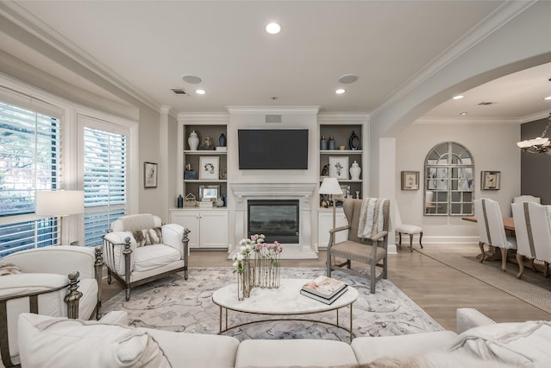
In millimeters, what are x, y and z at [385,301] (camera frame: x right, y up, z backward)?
(1240, -1323, -2718)

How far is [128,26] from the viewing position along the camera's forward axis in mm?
2153

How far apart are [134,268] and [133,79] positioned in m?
2.44

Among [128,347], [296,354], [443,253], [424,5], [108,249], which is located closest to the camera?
[128,347]

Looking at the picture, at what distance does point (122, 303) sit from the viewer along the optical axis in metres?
2.65

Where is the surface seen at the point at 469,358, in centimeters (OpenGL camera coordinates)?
(57, -51, -71)

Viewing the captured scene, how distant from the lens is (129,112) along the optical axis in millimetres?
3748

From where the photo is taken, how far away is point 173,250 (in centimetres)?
315

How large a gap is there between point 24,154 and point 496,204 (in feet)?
19.9

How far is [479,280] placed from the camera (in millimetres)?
3333

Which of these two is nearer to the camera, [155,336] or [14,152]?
[155,336]

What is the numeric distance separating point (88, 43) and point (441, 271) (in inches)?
209

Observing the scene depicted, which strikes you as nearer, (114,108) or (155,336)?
(155,336)

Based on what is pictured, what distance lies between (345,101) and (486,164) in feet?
12.4

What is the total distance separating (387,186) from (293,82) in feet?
8.52

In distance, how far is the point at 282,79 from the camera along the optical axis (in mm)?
3281

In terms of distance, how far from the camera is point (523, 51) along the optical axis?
1.87 metres

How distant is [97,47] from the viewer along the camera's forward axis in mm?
2495

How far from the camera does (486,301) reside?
2740 mm

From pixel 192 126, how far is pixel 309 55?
3309mm

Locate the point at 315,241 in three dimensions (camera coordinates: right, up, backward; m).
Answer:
(0.78, -1.13, -4.76)

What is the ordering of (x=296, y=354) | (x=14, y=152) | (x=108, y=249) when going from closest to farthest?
(x=296, y=354)
(x=14, y=152)
(x=108, y=249)

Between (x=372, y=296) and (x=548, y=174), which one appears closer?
(x=372, y=296)
